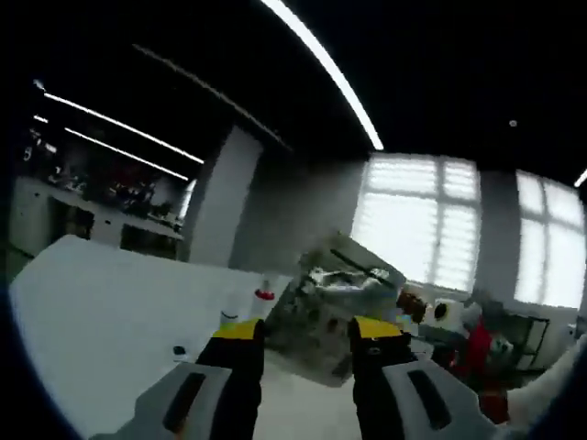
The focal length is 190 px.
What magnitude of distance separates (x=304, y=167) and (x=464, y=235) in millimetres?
2795

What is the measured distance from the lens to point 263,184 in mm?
3888

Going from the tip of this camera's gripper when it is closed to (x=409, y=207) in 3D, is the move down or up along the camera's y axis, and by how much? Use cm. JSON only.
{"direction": "up", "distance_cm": 35.3}

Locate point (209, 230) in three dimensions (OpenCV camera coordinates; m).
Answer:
(-1.348, -0.003, 2.573)

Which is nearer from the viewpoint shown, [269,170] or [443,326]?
[443,326]

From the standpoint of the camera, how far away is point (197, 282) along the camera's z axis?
2.258 ft

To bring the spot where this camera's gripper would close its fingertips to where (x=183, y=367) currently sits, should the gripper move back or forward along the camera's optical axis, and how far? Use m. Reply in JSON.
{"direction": "back", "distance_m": 0.072}

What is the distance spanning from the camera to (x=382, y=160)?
2.616 m

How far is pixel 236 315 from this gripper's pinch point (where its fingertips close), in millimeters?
294

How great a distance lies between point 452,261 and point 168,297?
8.436 ft

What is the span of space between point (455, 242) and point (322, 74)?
8.276ft

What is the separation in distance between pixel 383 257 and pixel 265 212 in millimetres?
2278

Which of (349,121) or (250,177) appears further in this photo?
(250,177)

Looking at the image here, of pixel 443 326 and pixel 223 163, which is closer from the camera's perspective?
pixel 443 326

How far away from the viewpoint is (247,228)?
3.801 metres

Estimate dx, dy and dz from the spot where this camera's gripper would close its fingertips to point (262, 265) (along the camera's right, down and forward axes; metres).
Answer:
(-0.705, 0.558, 3.201)

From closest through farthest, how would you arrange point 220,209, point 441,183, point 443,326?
1. point 443,326
2. point 441,183
3. point 220,209

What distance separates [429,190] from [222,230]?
3001 millimetres

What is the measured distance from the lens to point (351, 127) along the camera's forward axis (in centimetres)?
248.9

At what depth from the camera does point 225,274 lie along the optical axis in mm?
988

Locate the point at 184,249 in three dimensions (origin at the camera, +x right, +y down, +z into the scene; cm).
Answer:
(-175.3, 28.2, 248.8)

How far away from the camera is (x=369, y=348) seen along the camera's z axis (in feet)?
0.233

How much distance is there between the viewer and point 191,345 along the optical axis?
0.945 ft

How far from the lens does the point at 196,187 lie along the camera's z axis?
2.722m

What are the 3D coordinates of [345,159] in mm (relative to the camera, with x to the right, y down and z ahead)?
(680, -1141, 2937)

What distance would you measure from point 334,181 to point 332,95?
4.410 ft

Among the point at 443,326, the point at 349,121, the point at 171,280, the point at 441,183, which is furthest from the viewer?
the point at 349,121
